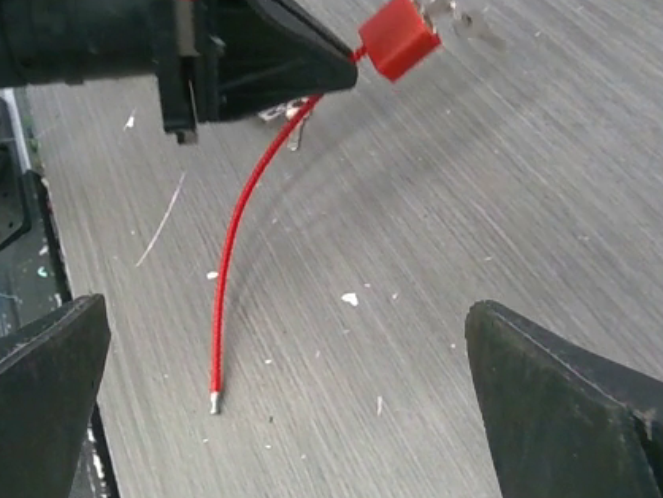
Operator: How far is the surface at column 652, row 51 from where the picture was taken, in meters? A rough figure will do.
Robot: Roughly 0.35 meters.
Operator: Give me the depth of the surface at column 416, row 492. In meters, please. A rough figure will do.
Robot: Looks like 0.31 meters.
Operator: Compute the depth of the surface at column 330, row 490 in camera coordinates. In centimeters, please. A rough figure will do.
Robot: Depth: 33 centimeters.
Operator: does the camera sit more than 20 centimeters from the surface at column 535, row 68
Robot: yep
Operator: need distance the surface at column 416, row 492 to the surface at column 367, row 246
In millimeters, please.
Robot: It comes to 140 millimeters.
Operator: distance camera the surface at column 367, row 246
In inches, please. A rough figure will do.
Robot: Looks like 15 inches.
